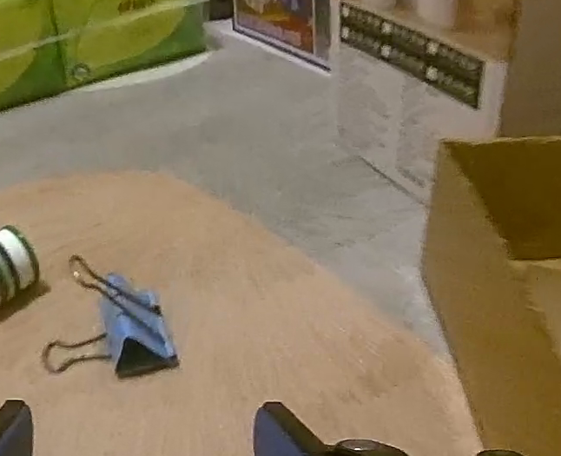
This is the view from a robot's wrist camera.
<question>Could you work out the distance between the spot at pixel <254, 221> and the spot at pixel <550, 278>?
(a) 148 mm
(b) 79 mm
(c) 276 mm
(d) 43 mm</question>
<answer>(a)</answer>
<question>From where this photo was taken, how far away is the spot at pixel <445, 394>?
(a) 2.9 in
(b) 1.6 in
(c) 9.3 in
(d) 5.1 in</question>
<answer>(c)</answer>
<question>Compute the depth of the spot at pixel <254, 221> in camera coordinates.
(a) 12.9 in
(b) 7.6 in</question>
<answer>(a)</answer>
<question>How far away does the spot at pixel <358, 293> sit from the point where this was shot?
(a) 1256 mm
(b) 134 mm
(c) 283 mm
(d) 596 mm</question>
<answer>(c)</answer>
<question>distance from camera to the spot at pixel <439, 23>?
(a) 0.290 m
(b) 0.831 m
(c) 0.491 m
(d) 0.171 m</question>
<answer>(a)</answer>
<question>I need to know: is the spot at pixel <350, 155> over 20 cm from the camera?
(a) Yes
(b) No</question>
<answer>(a)</answer>
